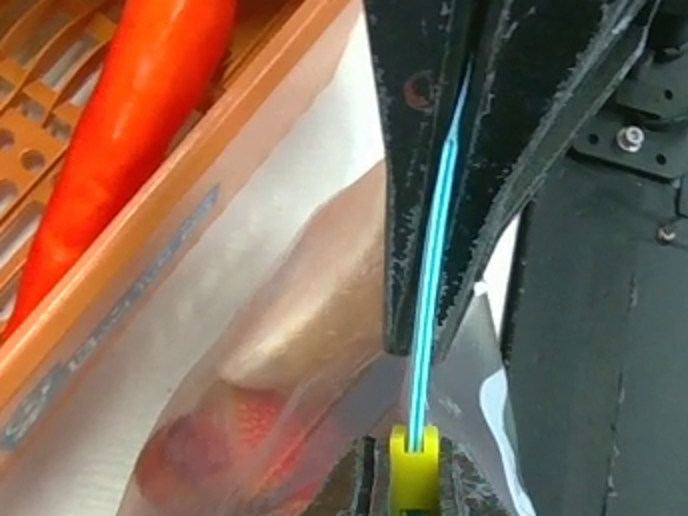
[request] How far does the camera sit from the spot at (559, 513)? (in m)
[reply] 0.404
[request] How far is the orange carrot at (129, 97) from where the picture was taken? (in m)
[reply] 0.358
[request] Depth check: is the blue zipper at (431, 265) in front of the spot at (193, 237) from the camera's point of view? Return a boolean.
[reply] true
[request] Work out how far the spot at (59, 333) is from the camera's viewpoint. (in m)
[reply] 0.231
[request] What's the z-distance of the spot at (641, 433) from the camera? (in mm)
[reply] 424
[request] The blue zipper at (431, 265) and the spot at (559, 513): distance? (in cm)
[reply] 30.6
